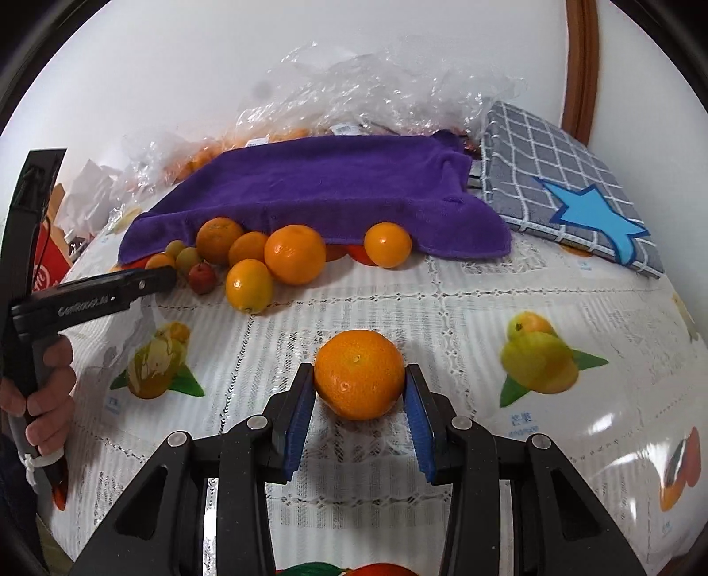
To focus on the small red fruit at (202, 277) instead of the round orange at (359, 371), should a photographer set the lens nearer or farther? farther
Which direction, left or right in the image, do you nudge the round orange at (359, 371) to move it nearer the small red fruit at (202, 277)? left
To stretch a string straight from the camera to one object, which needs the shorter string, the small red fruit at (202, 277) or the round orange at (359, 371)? the round orange
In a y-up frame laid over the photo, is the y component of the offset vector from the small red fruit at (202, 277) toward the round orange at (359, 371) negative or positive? negative
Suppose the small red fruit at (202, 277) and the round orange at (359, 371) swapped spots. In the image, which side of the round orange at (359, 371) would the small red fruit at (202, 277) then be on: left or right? right
